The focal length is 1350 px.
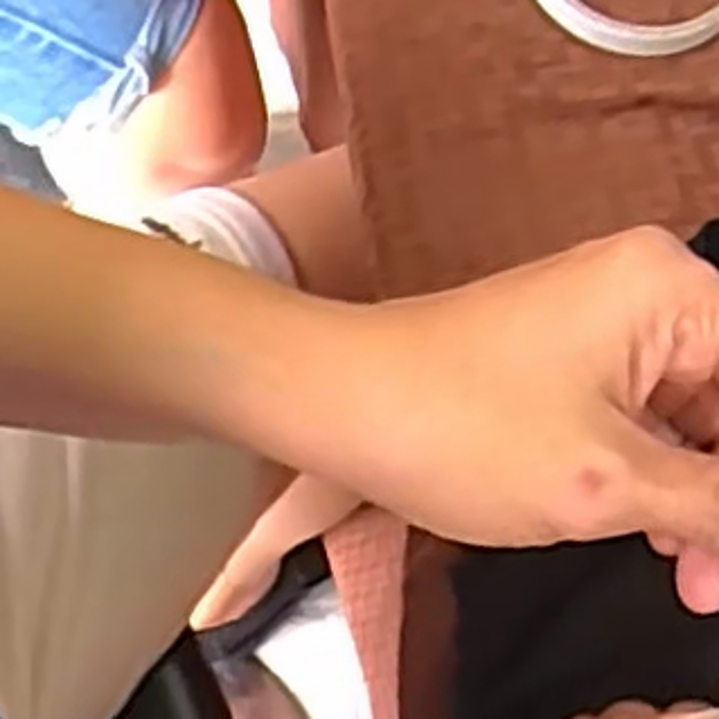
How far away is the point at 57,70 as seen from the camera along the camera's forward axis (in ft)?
2.262

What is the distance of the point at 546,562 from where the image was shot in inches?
15.76

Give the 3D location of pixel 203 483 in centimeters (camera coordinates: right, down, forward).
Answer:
(-6.3, 5.0, 57.2)

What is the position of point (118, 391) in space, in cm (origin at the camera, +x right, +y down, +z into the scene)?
(-5.4, 0.7, 31.2)

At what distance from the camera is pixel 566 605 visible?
0.388 meters

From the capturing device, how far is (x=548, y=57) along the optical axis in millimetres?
455

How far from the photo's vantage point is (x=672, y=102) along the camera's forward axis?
1.482 feet

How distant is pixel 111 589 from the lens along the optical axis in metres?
0.540

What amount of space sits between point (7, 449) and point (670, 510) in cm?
27.8

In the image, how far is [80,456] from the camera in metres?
0.508

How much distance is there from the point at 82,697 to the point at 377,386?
31.3cm

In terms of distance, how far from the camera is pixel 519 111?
0.448 metres

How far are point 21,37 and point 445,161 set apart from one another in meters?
0.316

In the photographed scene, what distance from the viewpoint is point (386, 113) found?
45.5cm

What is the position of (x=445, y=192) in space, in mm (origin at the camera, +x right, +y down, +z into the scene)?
(29, -56, 452)

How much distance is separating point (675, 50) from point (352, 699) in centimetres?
69.0
